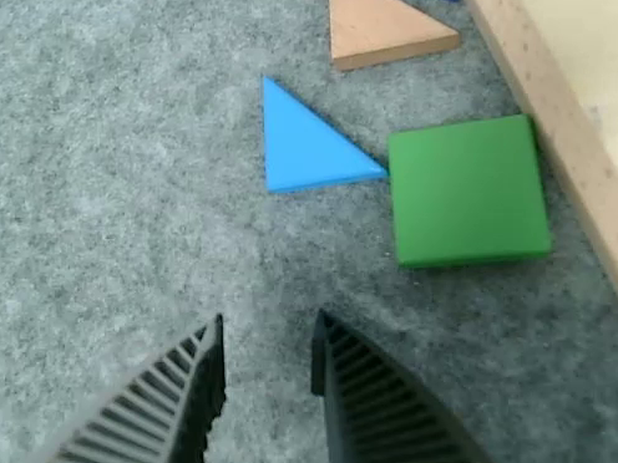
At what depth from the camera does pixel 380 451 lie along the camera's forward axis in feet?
0.280

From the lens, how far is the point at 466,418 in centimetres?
12.4

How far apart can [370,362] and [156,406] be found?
40 millimetres

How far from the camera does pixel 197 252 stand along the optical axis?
0.485 ft

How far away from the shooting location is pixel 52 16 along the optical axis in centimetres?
17.7

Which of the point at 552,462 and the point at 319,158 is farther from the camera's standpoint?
the point at 319,158

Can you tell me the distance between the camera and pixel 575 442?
11.8 cm

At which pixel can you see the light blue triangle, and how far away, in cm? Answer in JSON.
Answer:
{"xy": [303, 146], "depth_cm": 14.3}

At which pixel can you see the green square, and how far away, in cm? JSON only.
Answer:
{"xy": [465, 189], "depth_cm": 12.9}

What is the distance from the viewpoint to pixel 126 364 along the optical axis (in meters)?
0.145

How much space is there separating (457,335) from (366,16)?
0.084m

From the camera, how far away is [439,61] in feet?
0.471

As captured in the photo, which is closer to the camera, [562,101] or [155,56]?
[562,101]

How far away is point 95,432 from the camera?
0.290 ft

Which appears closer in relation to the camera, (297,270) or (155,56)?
(297,270)

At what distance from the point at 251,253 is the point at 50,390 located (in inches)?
2.61

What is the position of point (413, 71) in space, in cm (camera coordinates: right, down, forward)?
(2.6, -4.1, 14.4)

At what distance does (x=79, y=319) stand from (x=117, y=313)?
0.039 feet

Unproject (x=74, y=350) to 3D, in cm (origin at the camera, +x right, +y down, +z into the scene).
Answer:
(-6.4, 3.2, 15.0)
